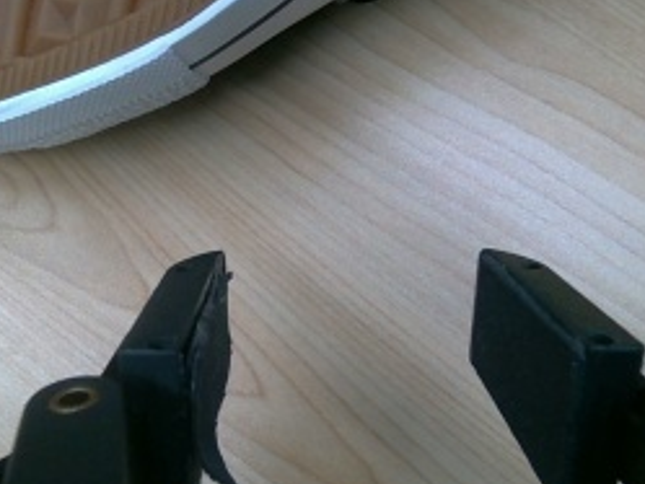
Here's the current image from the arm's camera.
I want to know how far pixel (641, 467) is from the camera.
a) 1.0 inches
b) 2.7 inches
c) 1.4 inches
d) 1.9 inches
b
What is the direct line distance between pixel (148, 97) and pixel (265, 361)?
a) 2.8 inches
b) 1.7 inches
a
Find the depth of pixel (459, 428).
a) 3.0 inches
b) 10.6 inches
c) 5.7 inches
c
